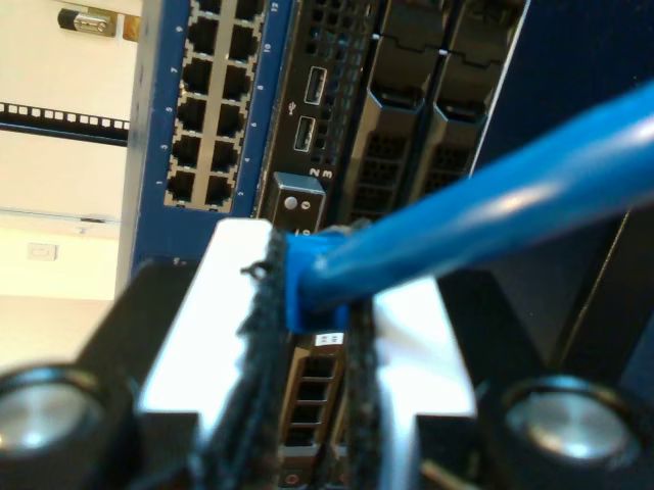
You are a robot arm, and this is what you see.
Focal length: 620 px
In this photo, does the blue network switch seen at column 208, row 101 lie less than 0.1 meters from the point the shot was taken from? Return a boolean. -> False
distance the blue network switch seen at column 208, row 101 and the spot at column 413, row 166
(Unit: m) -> 0.08
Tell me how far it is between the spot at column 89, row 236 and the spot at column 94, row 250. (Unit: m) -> 0.07
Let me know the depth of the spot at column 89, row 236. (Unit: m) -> 2.97
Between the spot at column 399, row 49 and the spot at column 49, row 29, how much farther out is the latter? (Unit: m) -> 2.21
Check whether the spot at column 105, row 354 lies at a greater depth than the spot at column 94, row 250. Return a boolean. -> False
